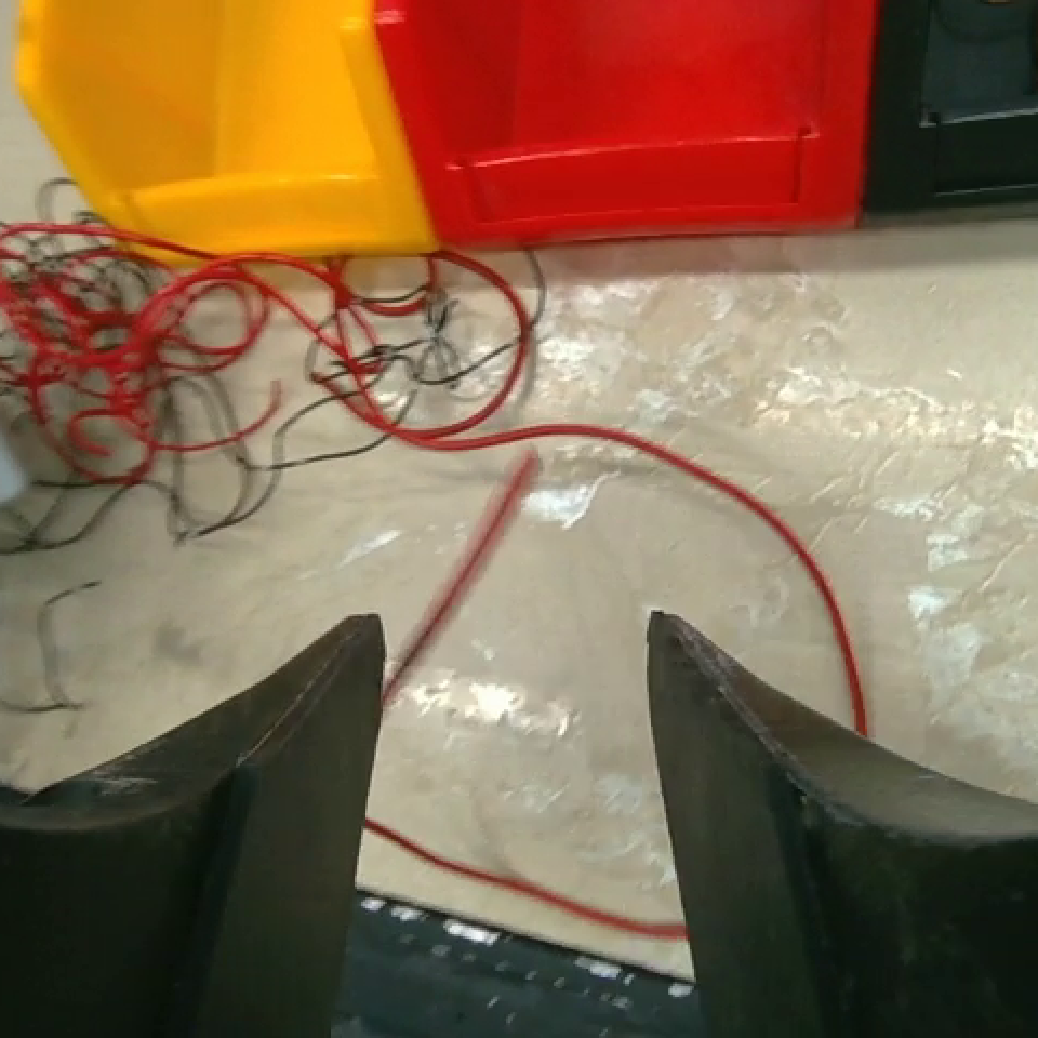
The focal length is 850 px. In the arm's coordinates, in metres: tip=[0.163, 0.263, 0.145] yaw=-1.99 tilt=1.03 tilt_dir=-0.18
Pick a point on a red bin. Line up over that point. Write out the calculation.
Red bin: pixel (563, 120)
Spot straight below the gripper: (664, 631)
Error right in the picture ≈ -0.026 m
Error up in the picture ≈ 0.166 m
Picture right, in the arm's axes = (cos(yaw), sin(yaw)) = (cos(-1.99), sin(-1.99)) = (-0.407, -0.913)
Picture up, in the arm's axes = (-sin(yaw), cos(yaw)) = (0.913, -0.407)
Move = error right × picture right + error up × picture up = -0.026 × (-0.407, -0.913) + 0.166 × (0.913, -0.407) = (0.162, -0.044) m
Goal = tip + move = (0.163, 0.263) + (0.162, -0.044) = (0.325, 0.219) m
Distance to move = √(0.162² + (-0.044)²) = 0.168 m
Lined up to begin with (within 0.02 m)? 0.168 ≥ 0.02, so no
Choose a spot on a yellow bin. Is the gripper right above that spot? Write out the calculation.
Yellow bin: pixel (217, 124)
Spot straight below the gripper: (664, 631)
Error right in the picture ≈ -0.162 m
Error up in the picture ≈ 0.192 m
Picture right, in the arm's axes = (cos(yaw), sin(yaw)) = (cos(-1.99), sin(-1.99)) = (-0.407, -0.913)
Picture up, in the arm's axes = (-sin(yaw), cos(yaw)) = (0.913, -0.407)
Move = error right × picture right + error up × picture up = -0.162 × (-0.407, -0.913) + 0.192 × (0.913, -0.407) = (0.241, 0.070) m
Goal = tip + move = (0.163, 0.263) + (0.241, 0.070) = (0.404, 0.333) m
Distance to move = √(0.241² + 0.070²) = 0.251 m
Lined up (within 0.02 m)? 0.251 ≥ 0.02, so no
